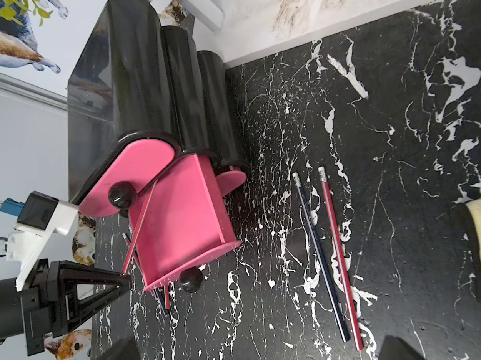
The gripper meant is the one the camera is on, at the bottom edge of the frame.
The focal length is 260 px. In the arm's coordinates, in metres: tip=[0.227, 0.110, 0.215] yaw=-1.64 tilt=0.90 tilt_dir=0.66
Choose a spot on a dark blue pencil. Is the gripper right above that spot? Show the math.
Dark blue pencil: pixel (320, 258)
Spot straight below the gripper: (396, 290)
Gap right in the picture ~ -0.076 m
Gap up in the picture ~ 0.027 m
Picture right, in the arm's axes = (cos(yaw), sin(yaw)) = (cos(-1.64), sin(-1.64)) = (-0.069, -0.998)
Picture up, in the arm's axes = (-sin(yaw), cos(yaw)) = (0.998, -0.069)
Move = gap right * picture right + gap up * picture up = -0.076 * (-0.069, -0.998) + 0.027 * (0.998, -0.069) = (0.032, 0.074) m
Target = tip + move = (0.227, 0.110) + (0.032, 0.074) = (0.259, 0.184) m
Distance to move = sqrt(0.032**2 + 0.074**2) = 0.081 m
Lined up (within 0.02 m)? 0.081 >= 0.02, so no
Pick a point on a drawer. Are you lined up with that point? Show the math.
Drawer: pixel (182, 218)
Spot straight below the gripper: (396, 290)
Gap right in the picture ~ -0.245 m
Gap up in the picture ~ 0.074 m
Picture right, in the arm's axes = (cos(yaw), sin(yaw)) = (cos(-1.64), sin(-1.64)) = (-0.069, -0.998)
Picture up, in the arm's axes = (-sin(yaw), cos(yaw)) = (0.998, -0.069)
Move = gap right * picture right + gap up * picture up = -0.245 * (-0.069, -0.998) + 0.074 * (0.998, -0.069) = (0.091, 0.239) m
Target = tip + move = (0.227, 0.110) + (0.091, 0.239) = (0.318, 0.349) m
Distance to move = sqrt(0.091**2 + 0.239**2) = 0.256 m
Lined up (within 0.02 m)? 0.256 >= 0.02, so no
